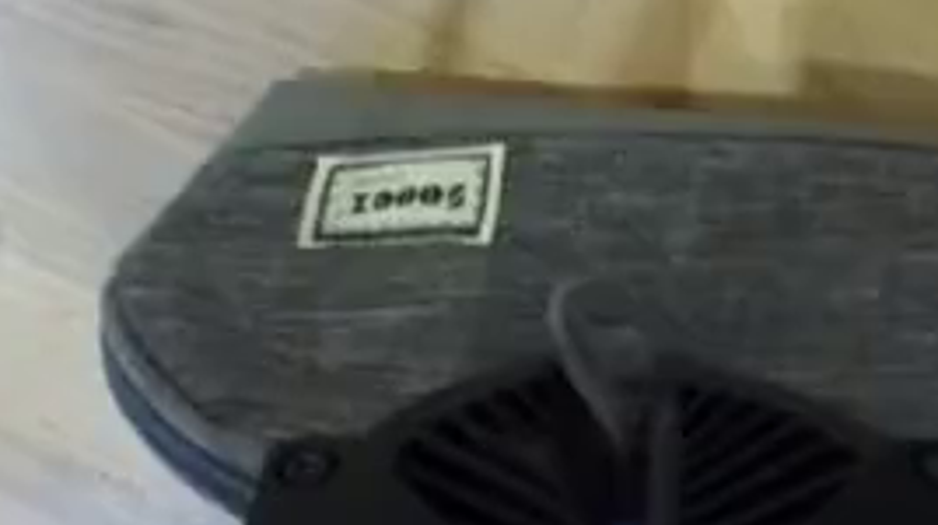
How long is the small white label, as best you can tell?
It measures roughly 3.4 cm.
